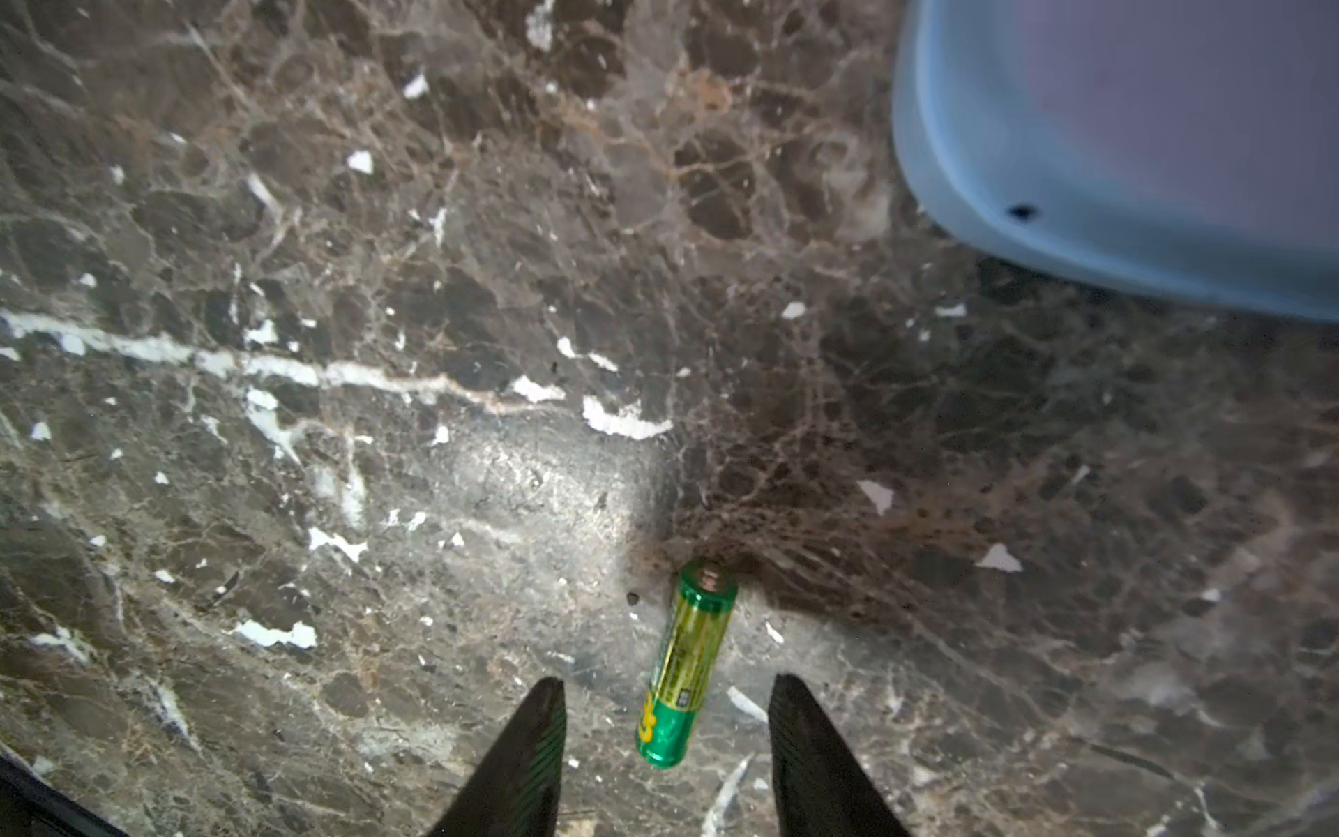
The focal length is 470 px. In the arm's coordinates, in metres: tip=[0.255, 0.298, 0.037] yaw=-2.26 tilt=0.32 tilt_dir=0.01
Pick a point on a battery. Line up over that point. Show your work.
Battery: at (684, 663)
Going straight down, the gripper lands at: (678, 654)
Gap right in the image: about 0.001 m
Gap up in the image: about -0.002 m
Image right, in the arm's axes = (cos(yaw), sin(yaw)) = (cos(-2.26), sin(-2.26)) = (-0.636, -0.772)
Image up, in the arm's axes = (-sin(yaw), cos(yaw)) = (0.772, -0.636)
Move = gap right * image right + gap up * image up = 0.001 * (-0.636, -0.772) + (-0.002) * (0.772, -0.636) = (-0.002, 0.001) m
New position = tip + move = (0.255, 0.298) + (-0.002, 0.001) = (0.253, 0.299) m
Distance to move = sqrt((-0.002)^2 + 0.001^2) = 0.002 m
Lined up already (within 0.02 m)? 0.002 < 0.02, so yes
